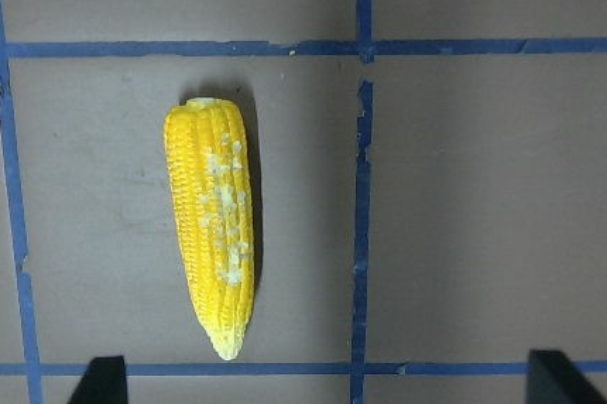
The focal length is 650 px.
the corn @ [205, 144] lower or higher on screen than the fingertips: higher
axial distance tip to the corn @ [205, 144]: 23.9 cm
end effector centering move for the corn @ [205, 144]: left by 5.4 cm; up by 2.4 cm
